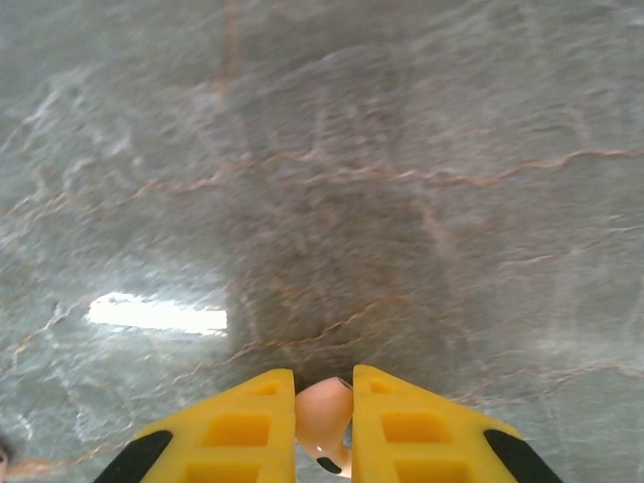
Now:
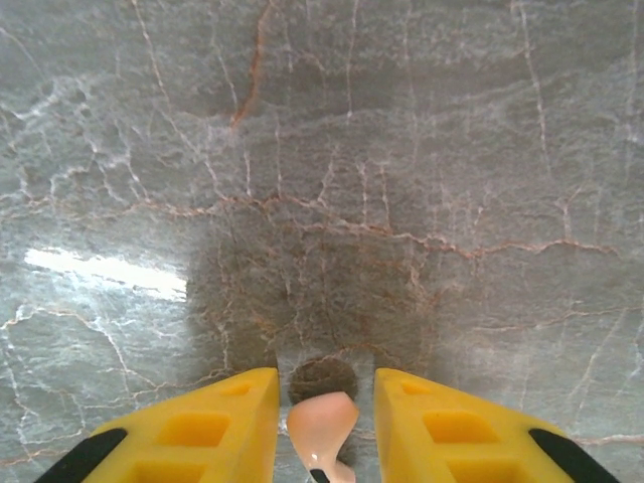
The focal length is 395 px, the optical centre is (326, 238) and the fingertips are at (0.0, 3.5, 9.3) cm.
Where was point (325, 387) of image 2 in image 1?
[358, 349]
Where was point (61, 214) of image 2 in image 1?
[78, 208]
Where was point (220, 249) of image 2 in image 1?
[229, 218]
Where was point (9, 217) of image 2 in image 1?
[33, 220]
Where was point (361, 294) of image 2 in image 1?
[377, 243]
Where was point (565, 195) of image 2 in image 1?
[574, 100]
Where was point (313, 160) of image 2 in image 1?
[301, 111]
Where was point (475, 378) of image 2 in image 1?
[516, 319]
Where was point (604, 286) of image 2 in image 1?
[641, 194]
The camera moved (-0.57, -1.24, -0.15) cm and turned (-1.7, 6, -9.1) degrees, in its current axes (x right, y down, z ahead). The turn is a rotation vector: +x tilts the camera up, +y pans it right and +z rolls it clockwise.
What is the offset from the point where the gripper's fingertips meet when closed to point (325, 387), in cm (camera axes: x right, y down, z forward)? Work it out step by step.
Match in image 1: (358, 349)
Lens distortion: small
Without the rotation = (358, 349) rotated by (1.7, -6, 9.1) degrees = (300, 337)
Parallax in y = 337 - 387 = -50 px
Pixels from centre = 337 - 238 = 99 px
Depth = (focal length × move down - pixels from centre × move ahead) / parallax = (395 × (-1.24) - 99 × (-0.15)) / (-50) = (-489.8 - (-14.85)) / (-50) = -474.95 / (-50) = 9.5 cm
Right of the camera = (x - centre x) × depth / focal length = (325 - 326) × 9.5 / 395 = 0.0 cm
Down from the camera = (y - centre y) × depth / focal length = (387 - 238) × 9.5 / 395 = 3.6 cm
Offset = (right, down, depth) - fingertips = (0.0, 3.6, 9.5) - (0.0, 3.5, 9.3) = (0.0, 0.1, 0.2) cm
Between the fingers? yes
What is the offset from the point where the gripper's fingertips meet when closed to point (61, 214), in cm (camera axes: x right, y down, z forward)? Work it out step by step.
Match in image 1: (78, 208)
Lens distortion: small
Without the rotation = (78, 208) rotated by (1.7, -6, 9.1) degrees = (25, 148)
Parallax in y = 148 - 214 = -66 px
Pixels from centre = 148 - 238 = -90 px
Depth = (focal length × move down - pixels from centre × move ahead) / parallax = (395 × (-1.24) - (-90) × (-0.15)) / (-66) = (-489.8 - 13.5) / (-66) = -503.3 / (-66) = 7.6 cm
Right of the camera = (x - centre x) × depth / focal length = (61 - 326) × 7.6 / 395 = -5.1 cm
Down from the camera = (y - centre y) × depth / focal length = (214 - 238) × 7.6 / 395 = -0.5 cm
Offset = (right, down, depth) - fingertips = (-5.1, -0.5, 7.6) - (0.0, 3.5, 9.3) = (-5.1, -4.0, -1.7) cm
Between the fingers? no
